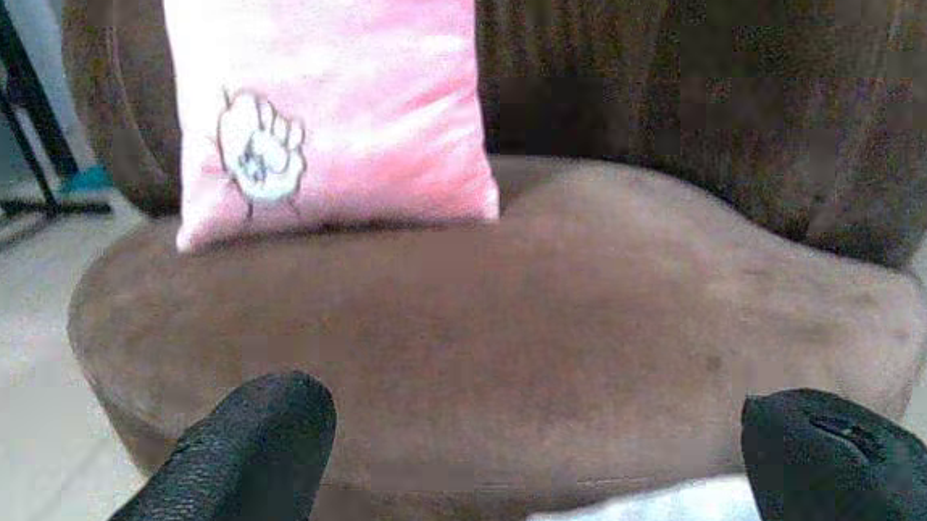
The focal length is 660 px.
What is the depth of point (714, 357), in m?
0.428
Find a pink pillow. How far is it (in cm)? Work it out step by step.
Location: (329, 104)
Edge pixels: (180, 112), (476, 95)
Apparent span = sqrt((476 - 180)**2 + (112 - 95)**2) = 296 px
Real span ~ 24.2 cm
Distance from the camera = focal length * real span / apparent span = 660 * 24.2 / 296 = 54.0 cm
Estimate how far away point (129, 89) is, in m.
0.654
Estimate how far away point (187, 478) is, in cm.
6.6
